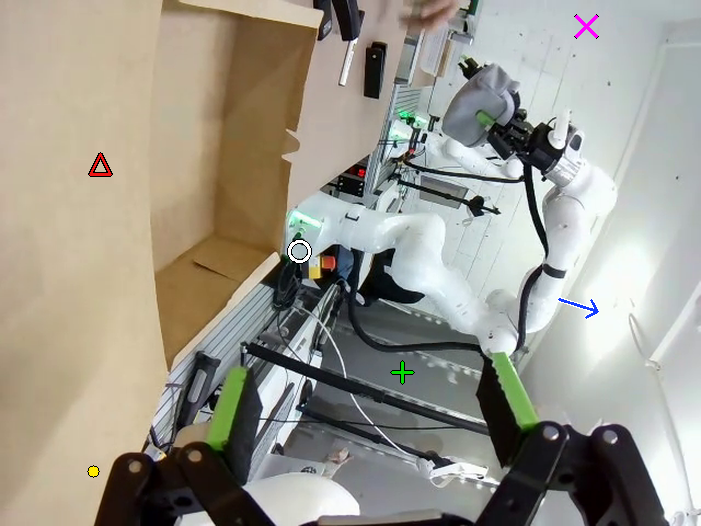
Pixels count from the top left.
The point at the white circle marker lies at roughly one hundred four centimetres from the camera.
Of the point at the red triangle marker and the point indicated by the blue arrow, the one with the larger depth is the point indicated by the blue arrow.
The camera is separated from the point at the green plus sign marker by three hundred eighty centimetres.
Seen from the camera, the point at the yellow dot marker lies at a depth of fifteen centimetres.
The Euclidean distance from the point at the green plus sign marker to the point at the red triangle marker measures three hundred eighty-six centimetres.
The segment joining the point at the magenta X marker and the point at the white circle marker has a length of three hundred thirty-one centimetres.
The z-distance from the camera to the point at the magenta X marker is two hundred fifty-two centimetres.
